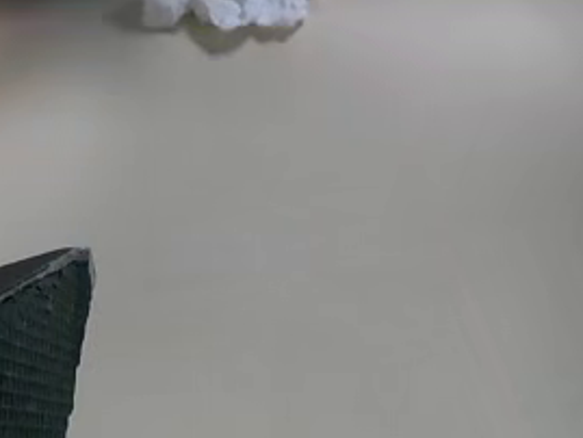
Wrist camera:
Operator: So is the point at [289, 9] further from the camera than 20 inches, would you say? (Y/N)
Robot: N
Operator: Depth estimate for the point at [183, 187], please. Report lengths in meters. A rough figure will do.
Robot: 0.25 meters
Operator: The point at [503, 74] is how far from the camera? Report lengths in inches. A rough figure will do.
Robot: 11 inches
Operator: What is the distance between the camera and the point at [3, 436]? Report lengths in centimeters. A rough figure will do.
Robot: 8 centimeters
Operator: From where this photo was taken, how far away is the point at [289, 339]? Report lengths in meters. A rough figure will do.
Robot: 0.21 meters
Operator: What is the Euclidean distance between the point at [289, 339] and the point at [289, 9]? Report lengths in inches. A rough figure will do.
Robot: 6 inches
